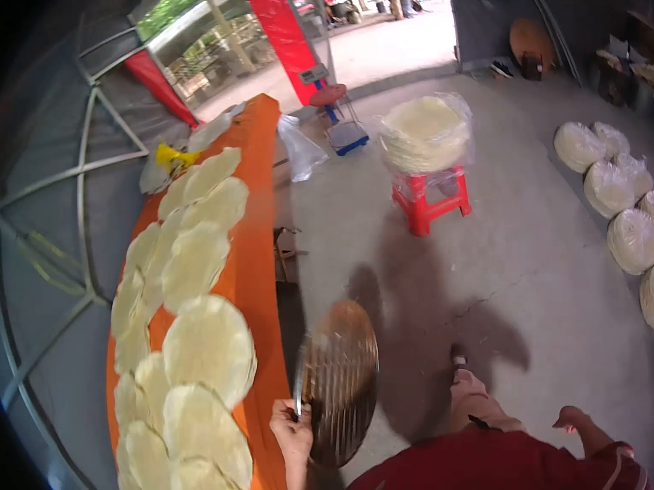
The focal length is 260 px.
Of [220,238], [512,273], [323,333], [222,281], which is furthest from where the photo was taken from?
[512,273]

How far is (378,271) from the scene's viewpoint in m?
1.35

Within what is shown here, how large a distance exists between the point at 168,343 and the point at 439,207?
1.37 m

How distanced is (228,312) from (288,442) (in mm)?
455

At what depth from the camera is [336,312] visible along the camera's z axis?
51.2cm

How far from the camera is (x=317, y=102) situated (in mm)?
1694

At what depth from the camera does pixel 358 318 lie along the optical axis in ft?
1.93

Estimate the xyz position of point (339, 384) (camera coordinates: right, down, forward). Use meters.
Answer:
(0.017, 0.281, 0.471)

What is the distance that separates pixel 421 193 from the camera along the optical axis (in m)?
1.20

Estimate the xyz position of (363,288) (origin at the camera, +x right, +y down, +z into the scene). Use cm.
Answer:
(18.2, 21.8, 129.1)

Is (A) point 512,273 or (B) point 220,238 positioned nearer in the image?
(B) point 220,238

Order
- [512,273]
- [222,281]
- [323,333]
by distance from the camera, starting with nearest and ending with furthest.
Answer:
[323,333]
[222,281]
[512,273]

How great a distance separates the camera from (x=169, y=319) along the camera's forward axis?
74.4cm

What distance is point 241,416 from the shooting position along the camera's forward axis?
509 millimetres

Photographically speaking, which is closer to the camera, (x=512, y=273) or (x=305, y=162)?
(x=512, y=273)

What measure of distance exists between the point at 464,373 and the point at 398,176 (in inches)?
38.19

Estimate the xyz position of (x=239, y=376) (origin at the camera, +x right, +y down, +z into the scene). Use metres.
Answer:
(-0.231, 0.326, 0.569)

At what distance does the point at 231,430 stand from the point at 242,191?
31.49 inches

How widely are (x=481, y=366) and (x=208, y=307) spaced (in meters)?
1.09

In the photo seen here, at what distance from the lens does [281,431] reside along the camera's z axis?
303mm

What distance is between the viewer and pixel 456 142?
2.997 ft

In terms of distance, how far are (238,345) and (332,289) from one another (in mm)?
833

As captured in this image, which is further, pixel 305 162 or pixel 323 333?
pixel 305 162
